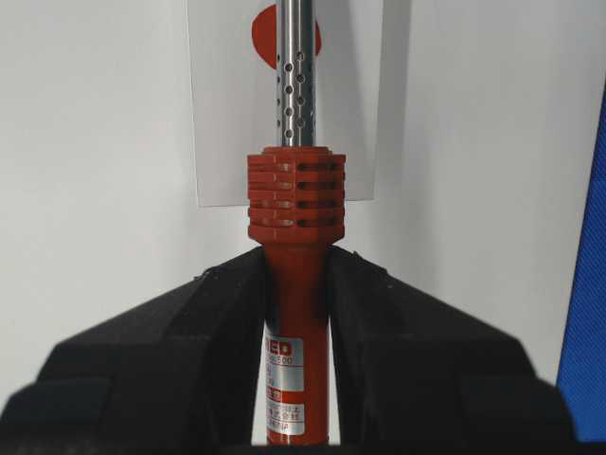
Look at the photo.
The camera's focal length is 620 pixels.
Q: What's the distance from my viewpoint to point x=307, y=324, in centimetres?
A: 15.2cm.
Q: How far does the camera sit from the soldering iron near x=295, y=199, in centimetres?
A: 14.6cm.
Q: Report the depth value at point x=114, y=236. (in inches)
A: 8.2in.
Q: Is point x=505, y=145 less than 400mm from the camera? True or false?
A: True.
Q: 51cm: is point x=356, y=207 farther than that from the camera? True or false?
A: False.
